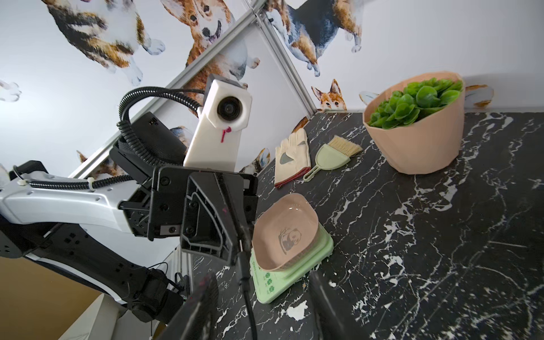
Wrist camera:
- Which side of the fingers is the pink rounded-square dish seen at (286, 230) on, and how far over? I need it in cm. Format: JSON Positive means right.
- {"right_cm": 4.5}
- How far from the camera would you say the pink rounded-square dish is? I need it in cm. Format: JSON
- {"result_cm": 41.5}
